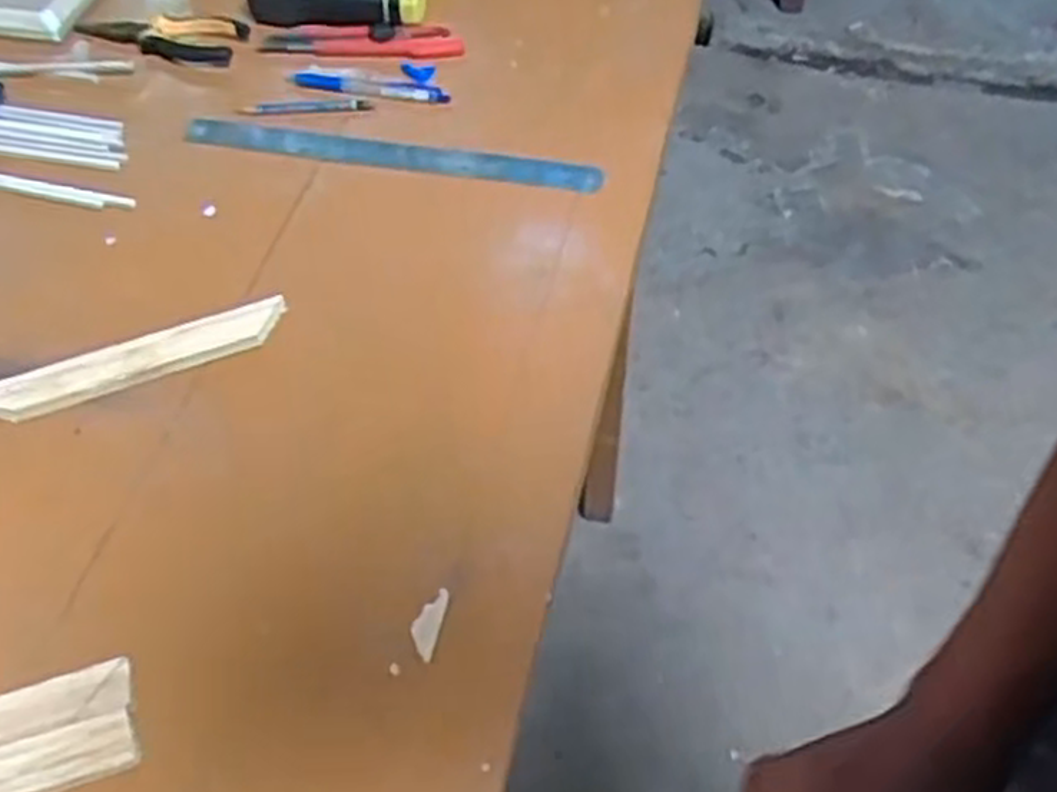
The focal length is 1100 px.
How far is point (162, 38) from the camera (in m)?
0.93
